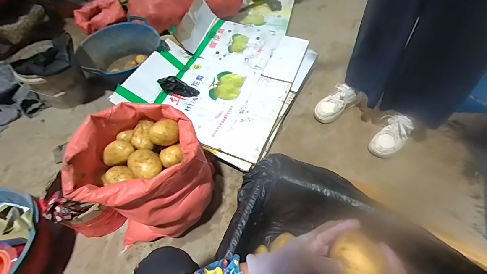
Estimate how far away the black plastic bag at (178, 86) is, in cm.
108.4
